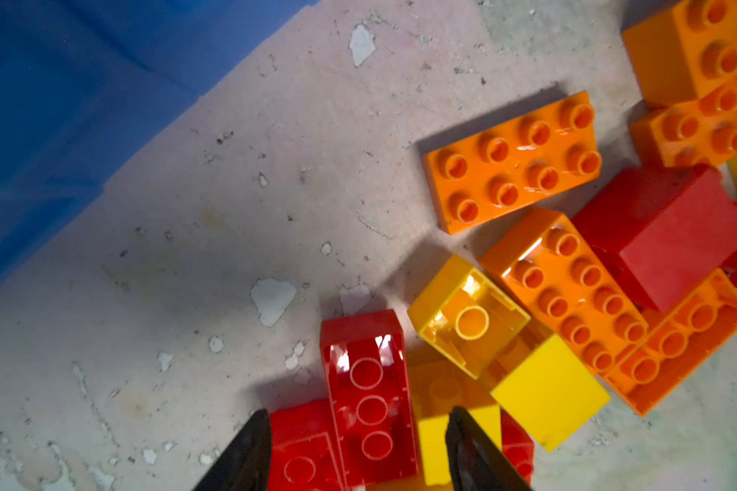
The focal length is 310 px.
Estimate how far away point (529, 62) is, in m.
0.118
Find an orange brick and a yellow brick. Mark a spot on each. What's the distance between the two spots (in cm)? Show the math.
Orange brick: pixel (517, 163), depth ≈ 11.8 cm
Yellow brick: pixel (465, 316), depth ≈ 12.0 cm
Gap across the image ≈ 5.8 cm
Depth gap = 12.0 − 11.8 = 0.2 cm
Distance = √(gap across the image² + depth gap²) = √(5.8² + 0.2²) = 5.8 cm
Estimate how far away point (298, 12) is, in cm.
10.8
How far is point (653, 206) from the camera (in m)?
0.111
